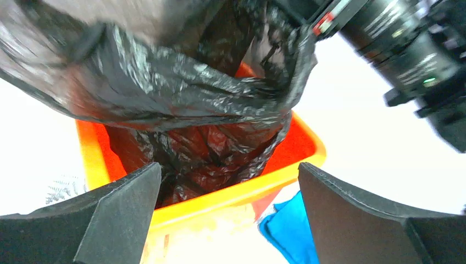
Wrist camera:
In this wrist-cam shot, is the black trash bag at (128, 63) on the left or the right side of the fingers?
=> left
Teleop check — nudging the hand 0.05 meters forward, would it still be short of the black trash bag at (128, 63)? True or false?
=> true
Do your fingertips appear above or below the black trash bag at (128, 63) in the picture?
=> below
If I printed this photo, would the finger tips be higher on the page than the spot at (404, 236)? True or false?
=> true
